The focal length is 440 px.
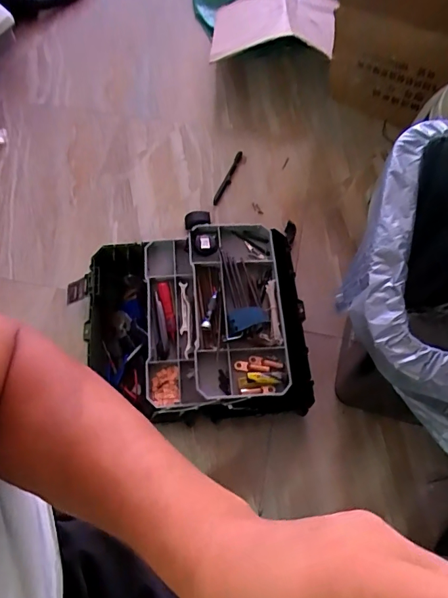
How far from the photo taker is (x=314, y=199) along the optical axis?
1.231m

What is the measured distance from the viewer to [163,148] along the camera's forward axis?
120.4cm

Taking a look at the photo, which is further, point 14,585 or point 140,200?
point 140,200

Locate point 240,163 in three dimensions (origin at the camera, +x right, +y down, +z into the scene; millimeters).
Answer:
(48, -390, 1262)

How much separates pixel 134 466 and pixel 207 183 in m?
1.060

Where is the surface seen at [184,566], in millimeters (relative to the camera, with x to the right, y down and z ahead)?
(-17, 117, 191)

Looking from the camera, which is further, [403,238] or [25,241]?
[25,241]

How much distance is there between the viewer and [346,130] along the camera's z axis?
4.252 ft

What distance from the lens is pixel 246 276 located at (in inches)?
37.10

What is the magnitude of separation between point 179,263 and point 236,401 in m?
0.340

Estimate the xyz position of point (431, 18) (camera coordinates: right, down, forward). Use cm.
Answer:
(48.1, -64.8, 100.9)

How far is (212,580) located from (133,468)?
0.066 meters

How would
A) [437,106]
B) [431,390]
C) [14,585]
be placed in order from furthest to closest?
[437,106], [431,390], [14,585]

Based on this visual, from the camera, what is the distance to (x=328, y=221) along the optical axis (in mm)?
1207

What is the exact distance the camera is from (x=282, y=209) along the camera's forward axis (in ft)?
3.780

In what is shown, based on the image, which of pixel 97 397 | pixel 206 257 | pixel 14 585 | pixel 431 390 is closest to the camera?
pixel 97 397

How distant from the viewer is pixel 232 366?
0.859m

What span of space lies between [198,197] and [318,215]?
1.110 feet

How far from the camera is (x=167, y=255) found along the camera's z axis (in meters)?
1.002

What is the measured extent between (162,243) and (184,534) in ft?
2.812

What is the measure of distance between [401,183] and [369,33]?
0.720 metres

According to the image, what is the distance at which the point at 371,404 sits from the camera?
94.8 cm

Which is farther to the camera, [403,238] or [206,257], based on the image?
[206,257]
